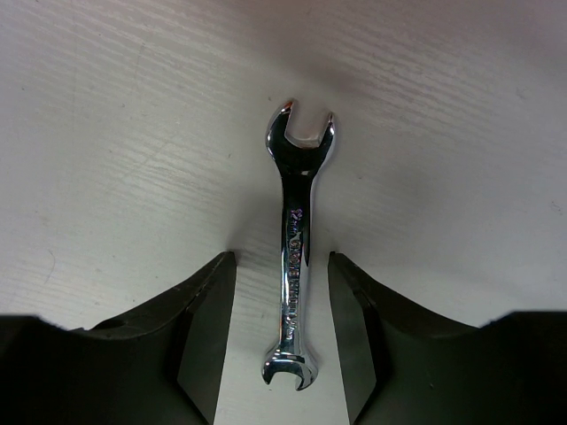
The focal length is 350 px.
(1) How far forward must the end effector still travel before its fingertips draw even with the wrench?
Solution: approx. 13 millimeters
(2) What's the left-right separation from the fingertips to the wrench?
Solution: right by 6 millimeters
